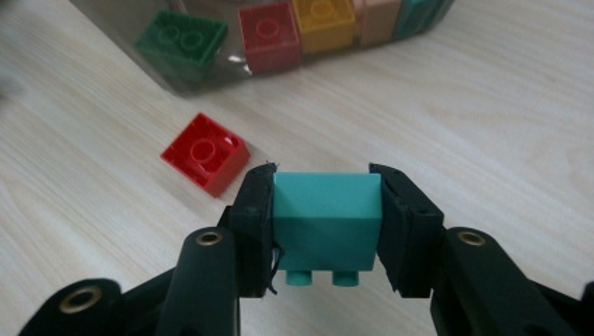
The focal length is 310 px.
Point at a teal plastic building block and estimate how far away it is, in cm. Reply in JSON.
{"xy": [327, 205], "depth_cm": 8.9}
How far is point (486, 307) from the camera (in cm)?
5.0
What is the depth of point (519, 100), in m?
0.18
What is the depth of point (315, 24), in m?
0.16
